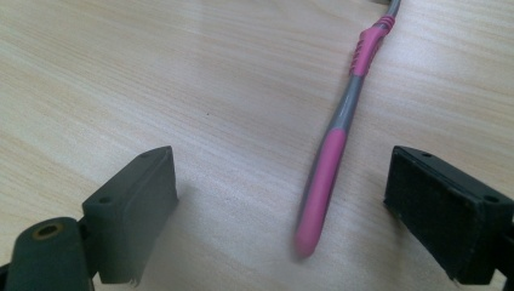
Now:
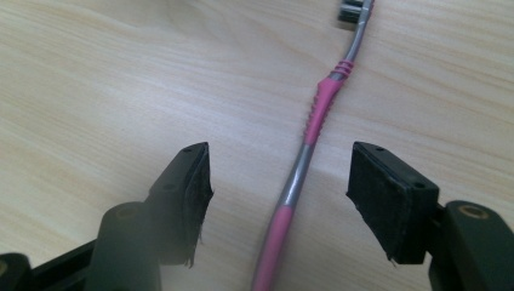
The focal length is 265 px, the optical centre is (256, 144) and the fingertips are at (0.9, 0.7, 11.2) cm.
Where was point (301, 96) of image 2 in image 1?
[342, 49]
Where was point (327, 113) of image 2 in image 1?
[372, 61]
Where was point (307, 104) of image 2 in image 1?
[348, 55]
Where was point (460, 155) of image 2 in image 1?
out of view
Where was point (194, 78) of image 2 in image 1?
[235, 30]
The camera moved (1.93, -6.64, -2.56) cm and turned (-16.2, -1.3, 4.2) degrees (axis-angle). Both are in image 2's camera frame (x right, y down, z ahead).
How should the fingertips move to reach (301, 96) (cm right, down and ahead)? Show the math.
Match in image 1: (342, 49)
Lens distortion: small
With the camera's turn undone = (342, 49) rotated by (16.2, 1.3, -4.2) degrees = (352, -57)
Parallax in y = -57 - 96 = -153 px
Pixels from centre = -57 - 144 = -201 px
Depth = (focal length · move down - pixels from centre · move ahead) / parallax = (265 · (-6.64) - (-201) · (-2.56)) / (-153) = (-1759.6 - 514.56) / (-153) = -2274.16 / (-153) = 14.9 cm
Right of the camera = (x - centre x) · depth / focal length = (301 - 256) · 14.9 / 265 = 2.5 cm
Down from the camera = (y - centre y) · depth / focal length = (96 - 144) · 14.9 / 265 = -2.7 cm
From the fingertips = (right, down, depth) - fingertips = (2.5, -2.7, 14.9) - (0.9, 0.7, 11.2) = (1.6, -3.4, 3.7) cm
Would the fingertips close on that exact spot? no
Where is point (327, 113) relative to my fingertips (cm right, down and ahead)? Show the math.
Match in image 1: (372, 61)
Lens distortion: small
With the camera's turn undone = (372, 61) rotated by (16.2, 1.3, -4.2) degrees = (387, -44)
Parallax in y = -44 - 113 = -157 px
Pixels from centre = -44 - 144 = -188 px
Depth = (focal length · move down - pixels from centre · move ahead) / parallax = (265 · (-6.64) - (-188) · (-2.56)) / (-157) = (-1759.6 - 481.28) / (-157) = -2240.88 / (-157) = 14.3 cm
Right of the camera = (x - centre x) · depth / focal length = (327 - 256) · 14.3 / 265 = 3.8 cm
Down from the camera = (y - centre y) · depth / focal length = (113 - 144) · 14.3 / 265 = -1.7 cm
From the fingertips = (right, down, depth) - fingertips = (3.8, -1.7, 14.3) - (0.9, 0.7, 11.2) = (2.9, -2.4, 3.1) cm
Would the fingertips close on that exact spot? no
